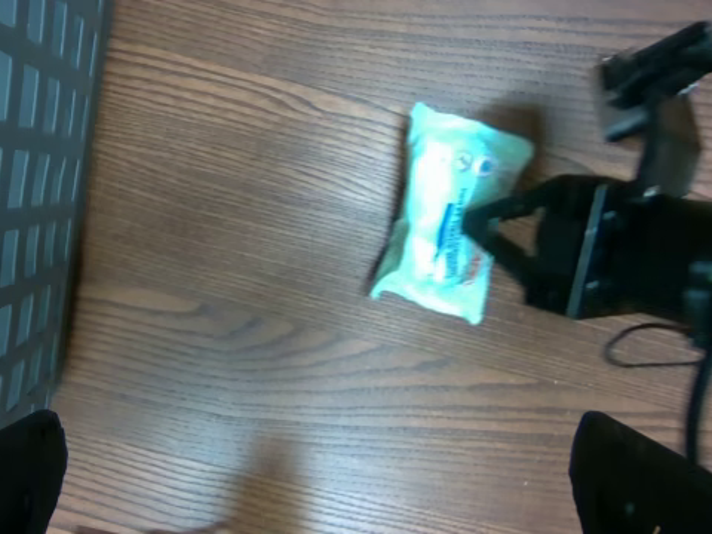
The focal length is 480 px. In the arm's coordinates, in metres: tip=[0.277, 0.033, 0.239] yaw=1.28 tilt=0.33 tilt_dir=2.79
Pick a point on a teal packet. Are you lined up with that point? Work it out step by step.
Teal packet: pixel (467, 160)
Going straight down, the gripper lands at: (302, 271)
Error right in the picture ~ 0.104 m
Error up in the picture ~ 0.075 m
Picture right, in the arm's axes = (cos(yaw), sin(yaw)) = (cos(1.28), sin(1.28)) = (0.287, 0.958)
Picture up, in the arm's axes = (-sin(yaw), cos(yaw)) = (-0.958, 0.287)
Move = error right * picture right + error up * picture up = 0.104 * (0.287, 0.958) + 0.075 * (-0.958, 0.287) = (-0.042, 0.121) m
New position = tip + move = (0.277, 0.033) + (-0.042, 0.121) = (0.235, 0.154) m
Length of the move = sqrt((-0.042)**2 + 0.121**2) = 0.128 m
Lined up (within 0.02 m)? 0.128 >= 0.02, so no
